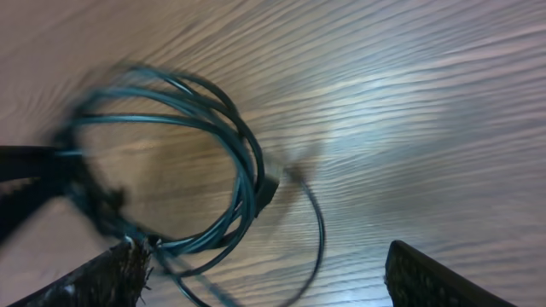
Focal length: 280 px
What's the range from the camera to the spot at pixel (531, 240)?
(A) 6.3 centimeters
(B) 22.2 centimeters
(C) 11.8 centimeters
B
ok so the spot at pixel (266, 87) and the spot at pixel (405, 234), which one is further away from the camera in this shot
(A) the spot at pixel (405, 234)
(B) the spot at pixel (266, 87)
B
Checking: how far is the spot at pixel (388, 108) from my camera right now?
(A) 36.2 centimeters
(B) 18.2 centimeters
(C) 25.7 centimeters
C
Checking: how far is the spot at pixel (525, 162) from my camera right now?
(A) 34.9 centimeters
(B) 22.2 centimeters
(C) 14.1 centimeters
B
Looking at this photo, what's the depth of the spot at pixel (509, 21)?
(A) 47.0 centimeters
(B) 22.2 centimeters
B
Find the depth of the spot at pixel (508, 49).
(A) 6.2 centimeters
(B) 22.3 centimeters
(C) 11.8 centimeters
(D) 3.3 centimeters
B
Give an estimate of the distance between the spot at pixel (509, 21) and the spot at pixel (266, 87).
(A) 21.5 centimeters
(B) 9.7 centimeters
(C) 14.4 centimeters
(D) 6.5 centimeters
A
